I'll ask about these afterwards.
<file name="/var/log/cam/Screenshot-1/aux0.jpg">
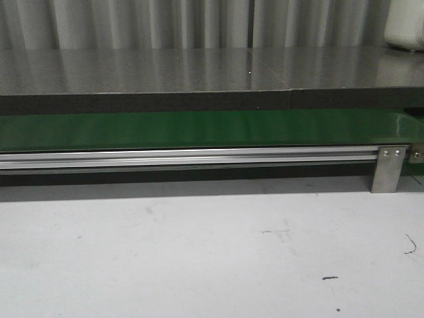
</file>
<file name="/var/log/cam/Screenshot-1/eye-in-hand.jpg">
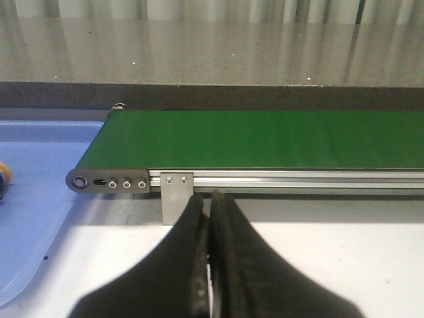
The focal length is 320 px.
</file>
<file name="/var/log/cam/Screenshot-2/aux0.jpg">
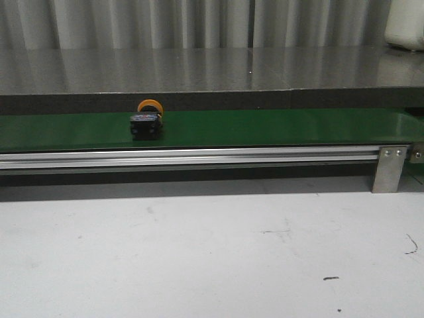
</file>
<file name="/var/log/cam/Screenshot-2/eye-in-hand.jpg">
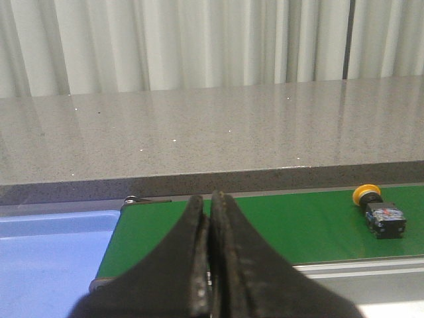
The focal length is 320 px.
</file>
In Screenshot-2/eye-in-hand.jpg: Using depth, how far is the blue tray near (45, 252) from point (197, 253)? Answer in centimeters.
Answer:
53.8
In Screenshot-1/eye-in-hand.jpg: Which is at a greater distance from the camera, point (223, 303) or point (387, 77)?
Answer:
point (387, 77)
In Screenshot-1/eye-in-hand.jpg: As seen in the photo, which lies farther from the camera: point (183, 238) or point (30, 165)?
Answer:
point (30, 165)
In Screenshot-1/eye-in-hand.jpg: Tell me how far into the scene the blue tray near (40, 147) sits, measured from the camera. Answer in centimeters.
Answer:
50.4
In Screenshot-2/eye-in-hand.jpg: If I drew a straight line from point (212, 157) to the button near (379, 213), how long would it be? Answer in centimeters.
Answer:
29.0
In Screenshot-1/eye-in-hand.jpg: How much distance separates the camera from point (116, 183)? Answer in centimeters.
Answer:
32.8
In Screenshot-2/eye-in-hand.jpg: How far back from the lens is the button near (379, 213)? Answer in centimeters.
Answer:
41.9
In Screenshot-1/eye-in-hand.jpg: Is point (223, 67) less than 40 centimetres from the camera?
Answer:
no
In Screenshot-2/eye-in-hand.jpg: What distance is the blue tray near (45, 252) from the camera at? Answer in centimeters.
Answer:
52.8
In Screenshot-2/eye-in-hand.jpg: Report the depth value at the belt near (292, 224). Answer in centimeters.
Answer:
44.4
